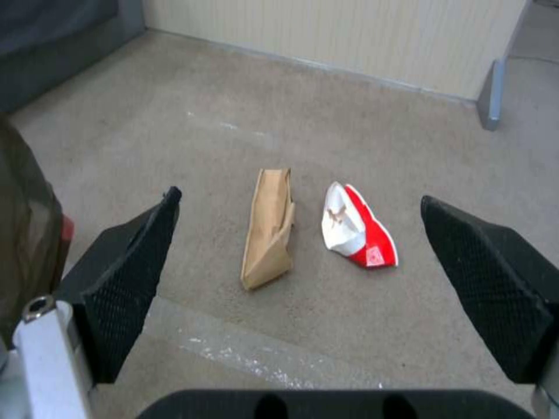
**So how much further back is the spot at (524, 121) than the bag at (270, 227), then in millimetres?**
420 mm

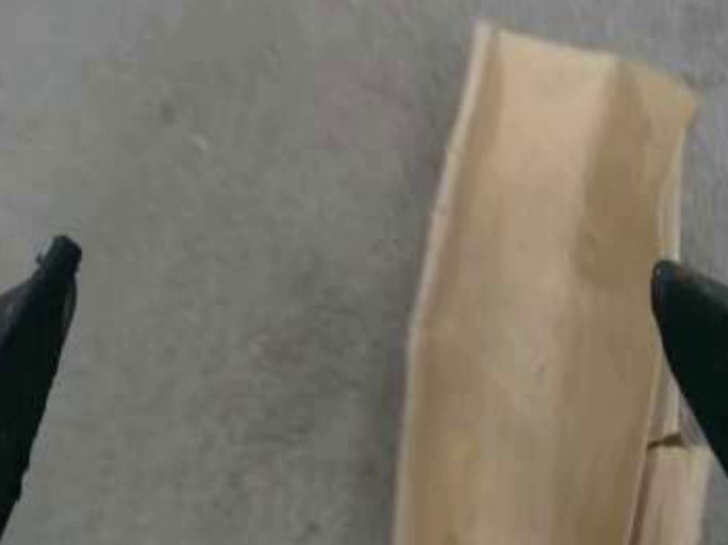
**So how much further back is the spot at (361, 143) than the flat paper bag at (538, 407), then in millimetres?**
61 mm

